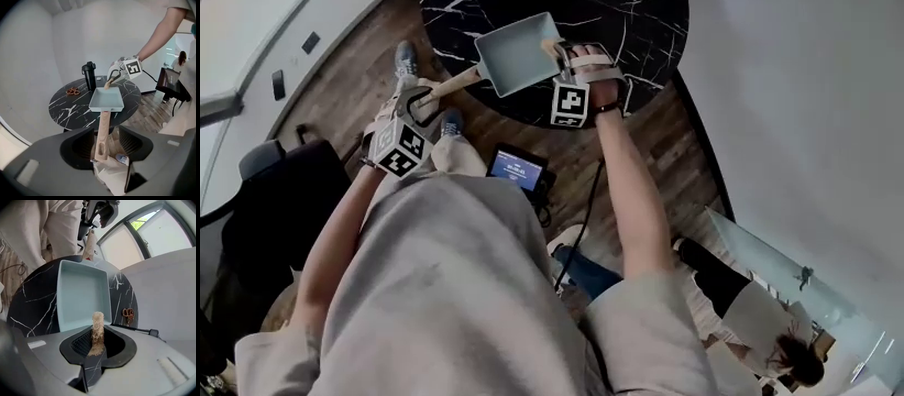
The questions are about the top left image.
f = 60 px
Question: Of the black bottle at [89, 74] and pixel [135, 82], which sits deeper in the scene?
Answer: pixel [135, 82]

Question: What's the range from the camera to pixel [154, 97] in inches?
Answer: 45.3 in

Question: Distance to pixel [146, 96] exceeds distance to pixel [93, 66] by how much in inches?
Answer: 34.7 in

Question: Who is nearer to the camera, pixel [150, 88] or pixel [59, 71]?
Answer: pixel [59, 71]

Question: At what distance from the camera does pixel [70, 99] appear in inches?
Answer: 16.2 in

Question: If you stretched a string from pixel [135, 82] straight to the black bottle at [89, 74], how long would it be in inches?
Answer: 46.2 in

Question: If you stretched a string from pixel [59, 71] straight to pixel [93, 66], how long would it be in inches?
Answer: 37.1 in

